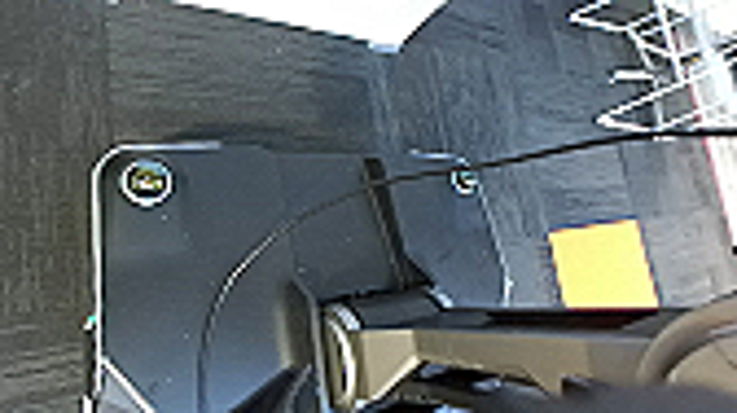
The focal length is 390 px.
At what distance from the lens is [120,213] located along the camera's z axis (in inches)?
17.75

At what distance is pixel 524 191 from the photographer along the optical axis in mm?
1284

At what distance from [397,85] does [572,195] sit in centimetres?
78.6

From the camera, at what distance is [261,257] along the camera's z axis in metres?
0.523

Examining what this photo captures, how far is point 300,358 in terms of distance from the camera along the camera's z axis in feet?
1.639

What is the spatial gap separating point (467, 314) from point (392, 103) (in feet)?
2.490

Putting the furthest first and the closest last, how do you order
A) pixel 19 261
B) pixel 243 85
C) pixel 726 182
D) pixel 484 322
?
pixel 726 182, pixel 243 85, pixel 19 261, pixel 484 322

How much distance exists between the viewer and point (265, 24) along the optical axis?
92.6cm

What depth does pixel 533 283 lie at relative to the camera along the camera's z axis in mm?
1212

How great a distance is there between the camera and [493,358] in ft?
1.006

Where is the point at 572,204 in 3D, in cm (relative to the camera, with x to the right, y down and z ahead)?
(74.8, -4.7, 140.2)

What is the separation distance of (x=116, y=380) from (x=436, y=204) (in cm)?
53.9

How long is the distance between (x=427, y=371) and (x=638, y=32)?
2.332 meters

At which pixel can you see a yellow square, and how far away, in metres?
(603,265), 1.396 metres

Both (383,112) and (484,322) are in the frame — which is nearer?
(484,322)

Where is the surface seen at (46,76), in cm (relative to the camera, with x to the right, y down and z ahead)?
(-54.4, -24.1, 67.0)

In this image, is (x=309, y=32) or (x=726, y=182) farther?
(x=726, y=182)

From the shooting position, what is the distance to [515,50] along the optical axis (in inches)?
56.36
